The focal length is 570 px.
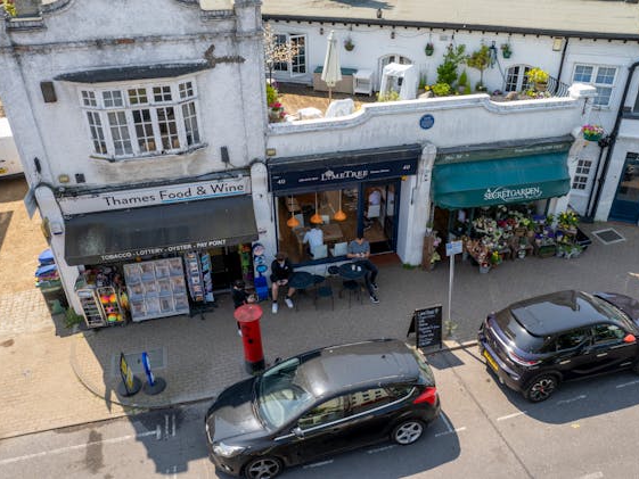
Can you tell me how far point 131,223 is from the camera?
13.2 metres

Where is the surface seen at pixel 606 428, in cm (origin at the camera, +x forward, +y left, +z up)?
(1115, -572, -376)

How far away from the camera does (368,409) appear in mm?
10209

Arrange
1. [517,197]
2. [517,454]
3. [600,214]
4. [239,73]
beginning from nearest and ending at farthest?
[517,454], [239,73], [517,197], [600,214]

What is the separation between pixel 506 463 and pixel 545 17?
46.3ft

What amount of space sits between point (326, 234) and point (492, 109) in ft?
18.6

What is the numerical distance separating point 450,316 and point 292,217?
509cm

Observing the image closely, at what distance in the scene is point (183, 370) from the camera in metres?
12.9

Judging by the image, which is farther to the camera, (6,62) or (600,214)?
(600,214)

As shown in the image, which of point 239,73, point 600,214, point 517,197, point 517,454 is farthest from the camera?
point 600,214

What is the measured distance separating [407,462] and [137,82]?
9.32m

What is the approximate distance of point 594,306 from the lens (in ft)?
40.1

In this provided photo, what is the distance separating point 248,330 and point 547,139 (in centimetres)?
952

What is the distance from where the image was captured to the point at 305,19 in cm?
1895

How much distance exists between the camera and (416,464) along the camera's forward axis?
1055 centimetres

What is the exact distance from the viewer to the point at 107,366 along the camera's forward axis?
13.0m

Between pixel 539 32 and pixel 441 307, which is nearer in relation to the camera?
pixel 441 307

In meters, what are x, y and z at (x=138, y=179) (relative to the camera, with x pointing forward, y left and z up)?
(13.17, 4.17, 1.39)

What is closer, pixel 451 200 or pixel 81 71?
pixel 81 71

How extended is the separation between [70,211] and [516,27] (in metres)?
13.9

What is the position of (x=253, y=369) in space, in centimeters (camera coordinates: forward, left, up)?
(1273, 147, -291)

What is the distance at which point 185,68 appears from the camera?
12.0 metres

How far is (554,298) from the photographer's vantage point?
12.5 metres
